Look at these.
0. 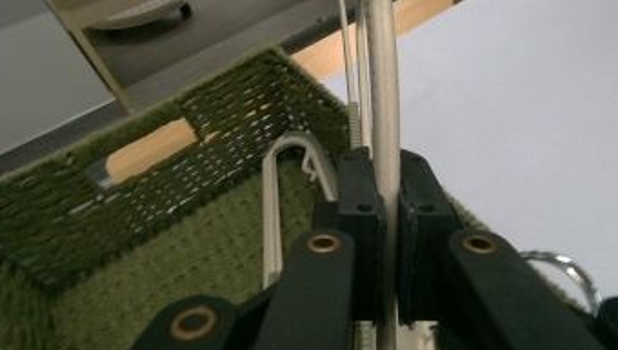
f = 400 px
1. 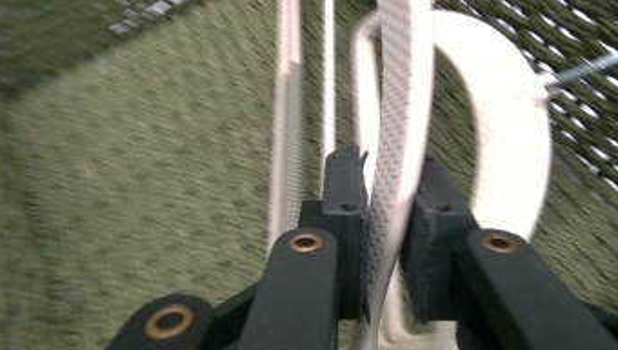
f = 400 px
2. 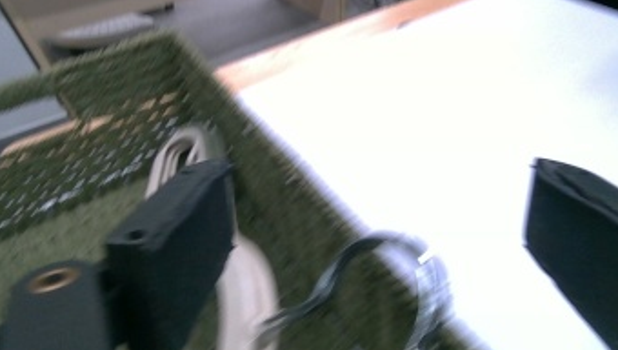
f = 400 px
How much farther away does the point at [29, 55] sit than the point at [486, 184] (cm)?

86.1 centimeters

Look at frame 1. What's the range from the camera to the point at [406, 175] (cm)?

8.5 centimeters

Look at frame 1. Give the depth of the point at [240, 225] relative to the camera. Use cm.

20.9 centimeters

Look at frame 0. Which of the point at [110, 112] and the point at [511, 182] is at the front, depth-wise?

the point at [511, 182]

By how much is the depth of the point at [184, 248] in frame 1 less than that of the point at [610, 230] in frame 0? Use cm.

9.9 centimeters

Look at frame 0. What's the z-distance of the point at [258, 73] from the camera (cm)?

33.5 centimeters

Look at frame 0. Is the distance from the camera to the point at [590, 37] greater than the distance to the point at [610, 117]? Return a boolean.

true

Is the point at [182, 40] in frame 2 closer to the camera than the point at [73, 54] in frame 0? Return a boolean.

true

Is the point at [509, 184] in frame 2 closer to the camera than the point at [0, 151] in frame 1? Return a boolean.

false

